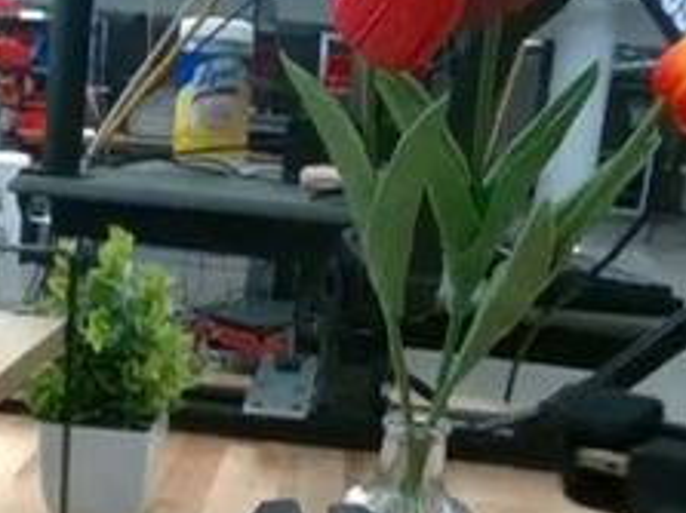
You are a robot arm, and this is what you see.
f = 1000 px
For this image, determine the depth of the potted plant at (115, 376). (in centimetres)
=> 57.9
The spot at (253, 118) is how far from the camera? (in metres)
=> 1.826
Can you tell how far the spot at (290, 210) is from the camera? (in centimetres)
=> 130.9
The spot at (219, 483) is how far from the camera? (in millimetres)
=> 703
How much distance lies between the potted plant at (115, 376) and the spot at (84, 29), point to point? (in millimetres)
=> 665
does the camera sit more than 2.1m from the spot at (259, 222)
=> No.
